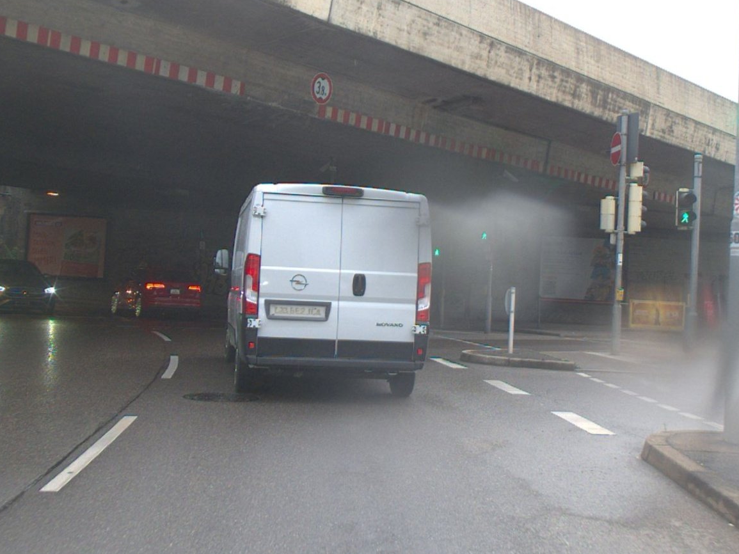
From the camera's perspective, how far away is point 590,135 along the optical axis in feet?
87.4

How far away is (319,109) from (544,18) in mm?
5310

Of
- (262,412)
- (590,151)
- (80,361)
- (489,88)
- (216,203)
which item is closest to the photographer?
(262,412)

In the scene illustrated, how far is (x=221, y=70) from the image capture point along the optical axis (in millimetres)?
18631

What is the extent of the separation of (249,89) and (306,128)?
10.6 ft

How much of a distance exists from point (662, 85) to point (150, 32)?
1403cm

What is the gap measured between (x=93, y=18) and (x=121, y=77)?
1595 millimetres

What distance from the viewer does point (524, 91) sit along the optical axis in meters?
21.5

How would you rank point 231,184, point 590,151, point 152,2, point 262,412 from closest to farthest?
point 262,412, point 152,2, point 590,151, point 231,184

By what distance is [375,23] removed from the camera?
58.6 feet

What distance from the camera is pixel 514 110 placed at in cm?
2387

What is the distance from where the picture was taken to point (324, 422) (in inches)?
378

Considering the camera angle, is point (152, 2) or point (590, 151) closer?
point (152, 2)

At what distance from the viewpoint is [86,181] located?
38.4 meters

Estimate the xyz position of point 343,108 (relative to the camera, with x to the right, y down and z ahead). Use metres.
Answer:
(-0.53, -3.27, 20.93)

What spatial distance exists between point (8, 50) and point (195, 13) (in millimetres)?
3008

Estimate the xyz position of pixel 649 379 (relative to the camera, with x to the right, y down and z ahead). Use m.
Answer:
(3.98, 1.39, 14.67)

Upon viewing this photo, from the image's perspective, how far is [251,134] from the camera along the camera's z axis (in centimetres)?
2388

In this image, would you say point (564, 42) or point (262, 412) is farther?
point (564, 42)

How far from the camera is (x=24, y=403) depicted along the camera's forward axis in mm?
10045

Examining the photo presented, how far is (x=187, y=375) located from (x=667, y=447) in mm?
6716

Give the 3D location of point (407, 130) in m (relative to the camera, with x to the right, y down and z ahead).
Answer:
(0.84, -3.08, 22.59)

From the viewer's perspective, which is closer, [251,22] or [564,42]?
[251,22]
